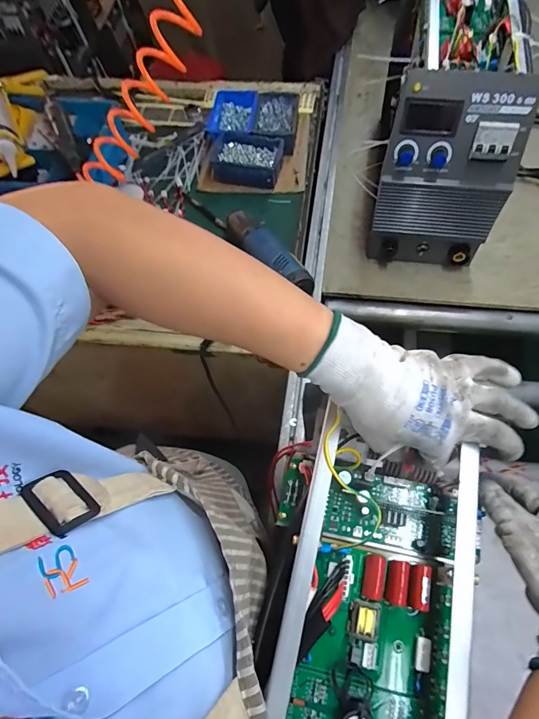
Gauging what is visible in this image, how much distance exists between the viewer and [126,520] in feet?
0.751

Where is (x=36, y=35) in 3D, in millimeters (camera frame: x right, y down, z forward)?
(-896, -1248, 1761)

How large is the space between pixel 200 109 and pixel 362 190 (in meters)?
0.492

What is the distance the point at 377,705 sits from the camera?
0.237 m

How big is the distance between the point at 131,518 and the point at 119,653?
7.2 cm

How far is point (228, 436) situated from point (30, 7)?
1.952 m

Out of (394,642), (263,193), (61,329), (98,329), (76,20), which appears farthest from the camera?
(76,20)

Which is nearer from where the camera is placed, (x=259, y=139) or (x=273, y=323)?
(x=273, y=323)

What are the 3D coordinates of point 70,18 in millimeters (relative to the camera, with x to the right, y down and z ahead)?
(-841, -1449, 1936)

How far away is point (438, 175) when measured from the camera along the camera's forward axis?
596 mm

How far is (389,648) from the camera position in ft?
0.843

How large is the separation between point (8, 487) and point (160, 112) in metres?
1.122

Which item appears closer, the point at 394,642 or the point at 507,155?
the point at 394,642

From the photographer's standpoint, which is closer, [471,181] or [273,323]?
[273,323]

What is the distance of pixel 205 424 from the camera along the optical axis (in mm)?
1051

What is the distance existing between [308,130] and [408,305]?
542 mm

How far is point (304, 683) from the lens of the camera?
251 mm

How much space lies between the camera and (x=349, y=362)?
0.258 m

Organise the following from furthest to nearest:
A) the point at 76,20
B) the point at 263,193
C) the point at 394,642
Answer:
the point at 76,20 > the point at 263,193 > the point at 394,642

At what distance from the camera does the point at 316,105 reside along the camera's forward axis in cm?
101.8

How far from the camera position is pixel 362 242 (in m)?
0.794

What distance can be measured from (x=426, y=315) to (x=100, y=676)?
716 mm

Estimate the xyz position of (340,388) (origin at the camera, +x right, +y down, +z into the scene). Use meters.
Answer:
(0.053, 0.023, 0.263)
